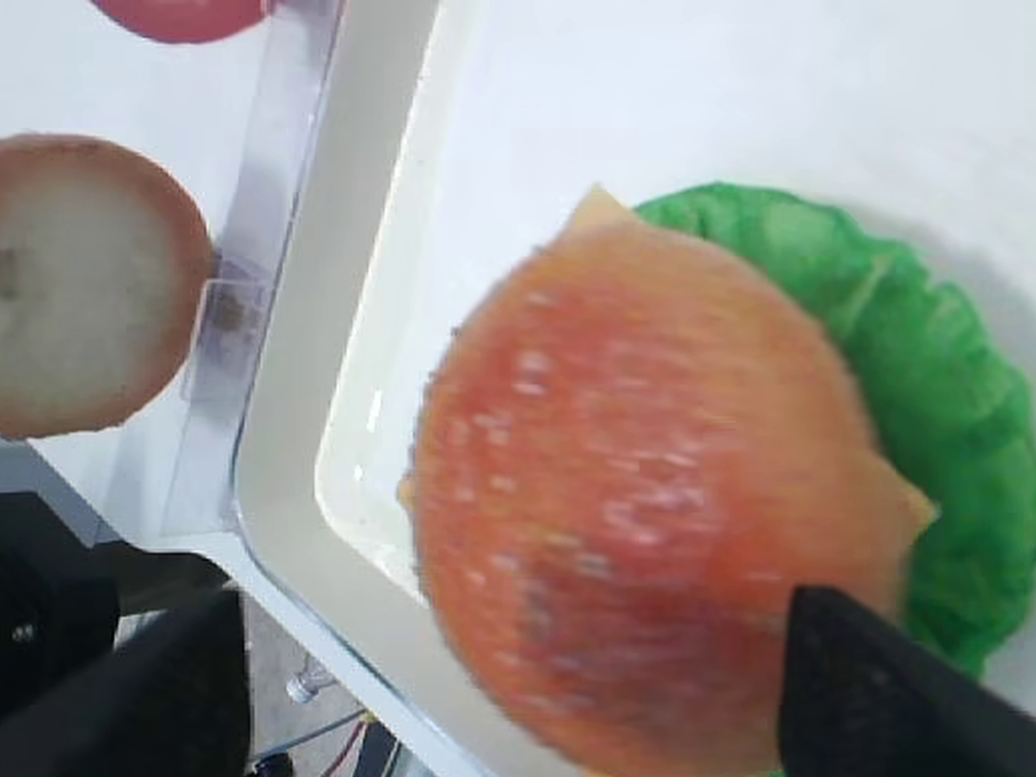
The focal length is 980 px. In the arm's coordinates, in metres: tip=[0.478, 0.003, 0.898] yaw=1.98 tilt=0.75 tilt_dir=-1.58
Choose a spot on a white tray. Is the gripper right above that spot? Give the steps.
White tray: pixel (980, 129)
Where the gripper would land: (591, 623)
Gap right in the image ≈ 0.022 m
Gap up in the image ≈ 0.080 m
Image right, in the arm's axes = (cos(yaw), sin(yaw)) = (cos(1.98), sin(1.98)) = (-0.398, 0.917)
Image up, in the arm's axes = (-sin(yaw), cos(yaw)) = (-0.917, -0.398)
Move = gap right × image right + gap up × image up = 0.022 × (-0.398, 0.917) + 0.080 × (-0.917, -0.398) = (-0.082, -0.012) m
Goal = tip + move = (0.478, 0.003) + (-0.082, -0.012) = (0.396, -0.009) m
Length of the move = √((-0.082)² + (-0.012)²) = 0.083 m
Lined up (within 0.02 m)? 0.083 ≥ 0.02, so no
